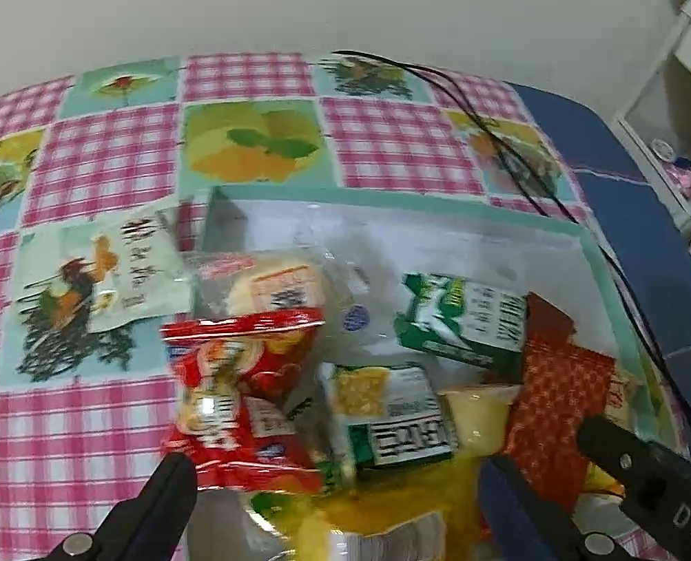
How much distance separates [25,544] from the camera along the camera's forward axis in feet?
0.464

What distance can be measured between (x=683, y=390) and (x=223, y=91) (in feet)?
1.617

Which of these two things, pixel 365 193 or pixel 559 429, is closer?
pixel 559 429

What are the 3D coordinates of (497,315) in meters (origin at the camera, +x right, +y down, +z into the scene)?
(0.083, 0.018, 0.223)

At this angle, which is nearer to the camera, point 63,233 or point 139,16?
point 63,233

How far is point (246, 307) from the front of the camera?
191 mm

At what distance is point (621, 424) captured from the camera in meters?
0.202

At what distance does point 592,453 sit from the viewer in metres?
0.141

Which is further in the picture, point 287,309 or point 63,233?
point 63,233

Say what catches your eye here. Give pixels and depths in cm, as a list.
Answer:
- yellow snack packet (371, 545): 12.5 cm

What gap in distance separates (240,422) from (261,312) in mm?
59

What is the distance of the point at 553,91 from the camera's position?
51.3 cm

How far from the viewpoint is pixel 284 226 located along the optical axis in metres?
0.276

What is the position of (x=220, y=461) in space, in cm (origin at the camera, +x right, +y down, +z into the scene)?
(-5.0, 7.0, 15.0)

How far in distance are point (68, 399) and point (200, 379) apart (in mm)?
104

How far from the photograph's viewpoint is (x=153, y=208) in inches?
10.04

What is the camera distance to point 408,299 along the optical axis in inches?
10.44

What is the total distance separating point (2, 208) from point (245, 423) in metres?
0.276
